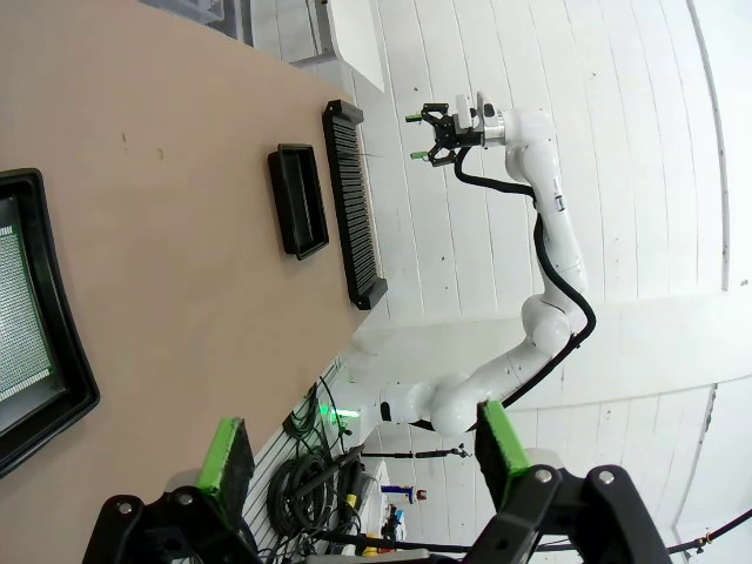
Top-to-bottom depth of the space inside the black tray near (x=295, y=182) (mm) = 26
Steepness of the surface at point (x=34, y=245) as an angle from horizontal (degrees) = 80
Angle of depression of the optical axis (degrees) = 16
